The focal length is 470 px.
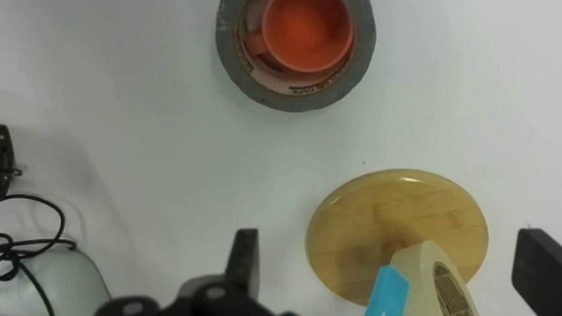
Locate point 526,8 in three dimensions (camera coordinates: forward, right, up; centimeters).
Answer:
(32.8, 16.9, 10.2)

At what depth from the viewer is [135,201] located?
45.1cm

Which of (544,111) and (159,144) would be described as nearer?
(544,111)

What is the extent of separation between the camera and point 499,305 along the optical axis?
473 mm

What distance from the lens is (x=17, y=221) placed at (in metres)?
0.475

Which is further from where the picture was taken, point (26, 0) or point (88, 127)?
point (88, 127)

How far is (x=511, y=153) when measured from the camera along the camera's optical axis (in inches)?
15.16

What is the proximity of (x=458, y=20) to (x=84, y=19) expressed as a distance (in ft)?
0.901

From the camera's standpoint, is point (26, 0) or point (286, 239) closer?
point (26, 0)

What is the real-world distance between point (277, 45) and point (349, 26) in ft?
0.153

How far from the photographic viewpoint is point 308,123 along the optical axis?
391mm

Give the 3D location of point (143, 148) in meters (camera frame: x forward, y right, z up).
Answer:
(0.421, -0.120, 0.008)

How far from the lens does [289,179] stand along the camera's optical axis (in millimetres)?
421

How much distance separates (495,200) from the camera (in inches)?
16.11

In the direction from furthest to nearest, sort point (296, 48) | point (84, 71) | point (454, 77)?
1. point (84, 71)
2. point (454, 77)
3. point (296, 48)

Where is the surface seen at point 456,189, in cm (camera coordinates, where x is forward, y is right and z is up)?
(39.7, 14.8, -2.6)

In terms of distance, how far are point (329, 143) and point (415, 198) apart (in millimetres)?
87

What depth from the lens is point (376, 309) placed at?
0.255 m

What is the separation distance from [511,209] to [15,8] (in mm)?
435

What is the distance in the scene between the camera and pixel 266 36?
11.94 inches

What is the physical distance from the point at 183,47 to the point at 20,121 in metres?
0.167

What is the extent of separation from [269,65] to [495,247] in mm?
280

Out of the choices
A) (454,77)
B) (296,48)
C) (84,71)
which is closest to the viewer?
(296,48)
